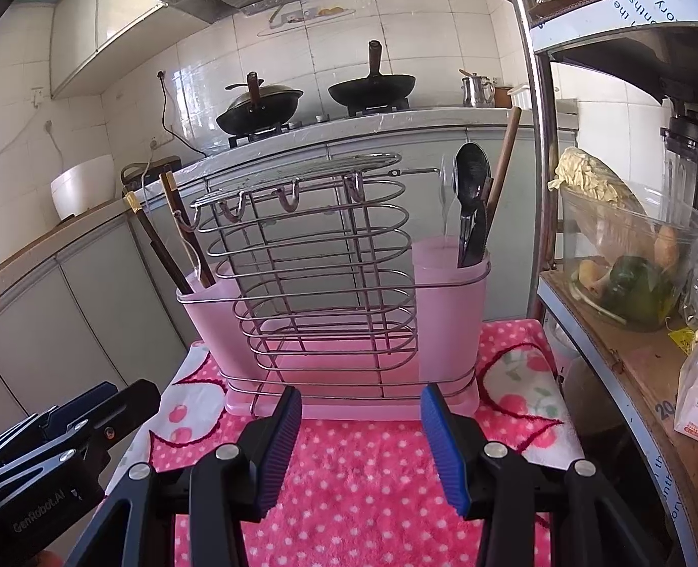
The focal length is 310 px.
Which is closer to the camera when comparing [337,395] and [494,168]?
[337,395]

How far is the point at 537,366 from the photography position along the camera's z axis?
0.964 ft

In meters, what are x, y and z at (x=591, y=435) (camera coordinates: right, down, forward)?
(0.440, 0.265, 0.386)

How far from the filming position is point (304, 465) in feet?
0.844

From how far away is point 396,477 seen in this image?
0.229 meters

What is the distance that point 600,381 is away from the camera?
0.270 m

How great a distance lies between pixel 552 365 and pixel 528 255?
2.343 feet

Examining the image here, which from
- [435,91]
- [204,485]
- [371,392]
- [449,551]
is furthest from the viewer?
[435,91]

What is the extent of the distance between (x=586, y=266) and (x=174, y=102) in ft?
5.696

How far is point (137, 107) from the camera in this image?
1190 millimetres

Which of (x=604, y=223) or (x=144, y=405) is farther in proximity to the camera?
(x=604, y=223)

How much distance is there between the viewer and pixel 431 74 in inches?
43.67

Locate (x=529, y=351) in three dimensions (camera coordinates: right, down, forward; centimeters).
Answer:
(21.2, 7.6, 31.5)

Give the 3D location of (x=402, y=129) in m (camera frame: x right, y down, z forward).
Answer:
(0.136, -0.419, 0.758)

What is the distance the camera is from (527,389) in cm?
27.1

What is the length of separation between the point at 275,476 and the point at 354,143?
2.776 ft

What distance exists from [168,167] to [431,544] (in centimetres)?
144.9

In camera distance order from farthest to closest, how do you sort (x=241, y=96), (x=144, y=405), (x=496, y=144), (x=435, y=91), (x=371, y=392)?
(x=435, y=91)
(x=241, y=96)
(x=496, y=144)
(x=371, y=392)
(x=144, y=405)

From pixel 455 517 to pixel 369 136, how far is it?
84.0 centimetres

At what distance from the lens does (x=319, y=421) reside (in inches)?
11.90

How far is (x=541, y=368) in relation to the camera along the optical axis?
291 millimetres

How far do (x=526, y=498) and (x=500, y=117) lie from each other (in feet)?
3.019

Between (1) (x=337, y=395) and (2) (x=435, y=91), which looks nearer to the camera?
(1) (x=337, y=395)
